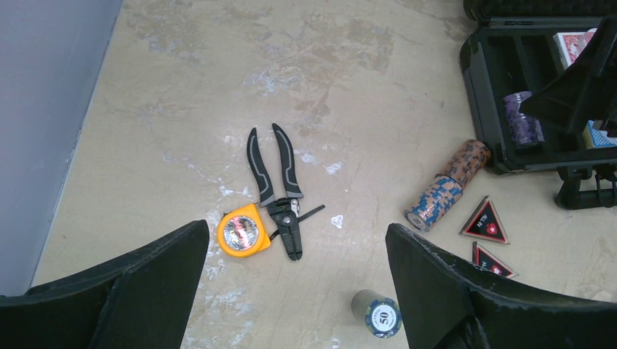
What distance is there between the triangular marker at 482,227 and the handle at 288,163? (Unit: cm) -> The distance is about 27.4 cm.
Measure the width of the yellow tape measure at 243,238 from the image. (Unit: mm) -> Something like 55 mm.
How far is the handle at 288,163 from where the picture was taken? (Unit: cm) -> 40.5 cm, roughly.
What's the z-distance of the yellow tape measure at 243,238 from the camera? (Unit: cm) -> The depth is 36.9 cm.
